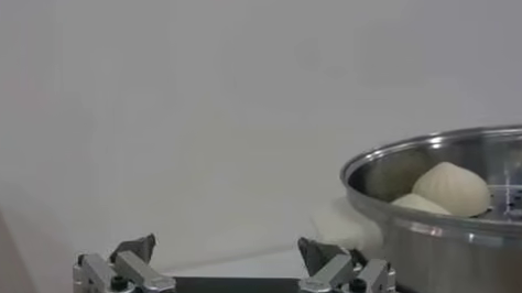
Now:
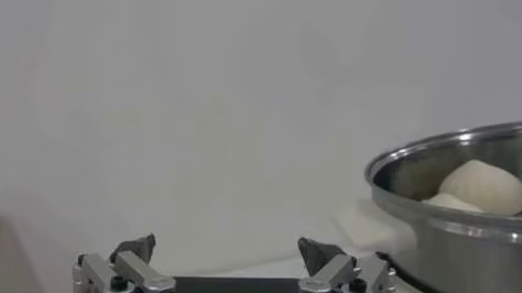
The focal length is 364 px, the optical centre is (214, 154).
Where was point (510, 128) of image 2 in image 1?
[478, 132]
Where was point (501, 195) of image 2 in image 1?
[467, 196]
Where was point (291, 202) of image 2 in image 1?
[275, 197]
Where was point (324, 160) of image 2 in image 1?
[308, 158]
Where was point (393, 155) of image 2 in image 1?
[368, 157]
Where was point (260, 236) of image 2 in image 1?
[245, 230]
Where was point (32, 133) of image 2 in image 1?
[23, 126]
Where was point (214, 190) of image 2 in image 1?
[201, 184]
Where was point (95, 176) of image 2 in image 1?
[84, 170]
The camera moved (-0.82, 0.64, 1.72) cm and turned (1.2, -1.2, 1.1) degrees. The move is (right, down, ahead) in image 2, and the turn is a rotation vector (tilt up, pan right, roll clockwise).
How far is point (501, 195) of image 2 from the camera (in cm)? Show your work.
Same point in image 1: (467, 196)
Lens distortion: small
Corrected for the turn = (467, 196) rotated by (-1.2, 1.2, -1.1) degrees = (480, 199)
Disparity in x = 480 - 501 = -21 px
Pixels from centre = 480 - 214 = 266 px
Depth = (focal length * move right - pixels from centre * move ahead) / disparity = (364 * (-0.82) - 266 * 1.72) / (-21) = (-298.48 - 457.52) / (-21) = -756 / (-21) = 36.0 cm
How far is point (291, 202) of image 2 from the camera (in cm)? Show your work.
Same point in image 1: (275, 197)
Lens distortion: small
Corrected for the turn = (275, 197) rotated by (-1.2, 1.2, -1.1) degrees = (284, 204)
Disparity in x = 284 - 291 = -7 px, too small to triangulate
Estimated depth ~ 66.3 cm
